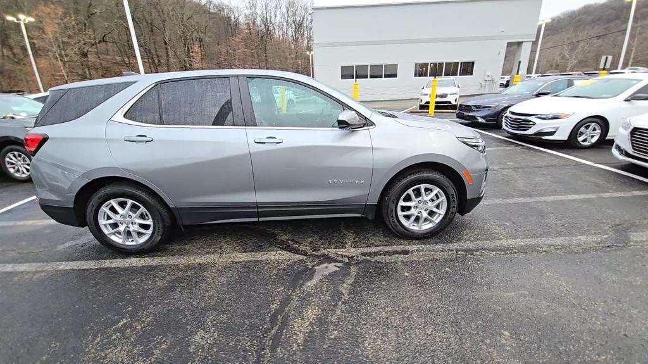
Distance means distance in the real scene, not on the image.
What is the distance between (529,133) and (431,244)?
536cm

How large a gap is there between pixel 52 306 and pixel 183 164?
147 cm

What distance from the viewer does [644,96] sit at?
6.18 m

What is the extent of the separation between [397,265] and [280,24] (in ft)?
136

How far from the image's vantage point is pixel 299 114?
9.65ft

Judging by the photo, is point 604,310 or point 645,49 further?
point 645,49

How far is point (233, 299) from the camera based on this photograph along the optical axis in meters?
2.43

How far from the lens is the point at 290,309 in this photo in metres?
2.29

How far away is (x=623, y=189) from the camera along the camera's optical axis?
4375 mm

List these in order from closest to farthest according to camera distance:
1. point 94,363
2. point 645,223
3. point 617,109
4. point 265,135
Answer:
point 94,363, point 265,135, point 645,223, point 617,109

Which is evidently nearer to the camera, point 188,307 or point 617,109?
point 188,307

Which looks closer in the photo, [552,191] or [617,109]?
[552,191]

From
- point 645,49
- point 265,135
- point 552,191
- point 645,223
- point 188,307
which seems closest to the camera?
point 188,307

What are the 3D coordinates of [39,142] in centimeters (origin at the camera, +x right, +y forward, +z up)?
(-262, 284, 37)

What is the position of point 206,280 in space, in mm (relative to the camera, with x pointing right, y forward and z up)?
(-1022, 2684, -854)

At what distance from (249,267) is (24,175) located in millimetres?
5774

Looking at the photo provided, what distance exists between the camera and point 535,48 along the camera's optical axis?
247 ft

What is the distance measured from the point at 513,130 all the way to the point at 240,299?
24.2 ft

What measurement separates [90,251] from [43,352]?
148 centimetres

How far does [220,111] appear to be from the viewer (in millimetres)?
2861

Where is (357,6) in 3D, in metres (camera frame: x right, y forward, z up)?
(2.44, 22.66, 12.89)

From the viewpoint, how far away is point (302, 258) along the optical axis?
2941 millimetres

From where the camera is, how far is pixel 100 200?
2.89 meters
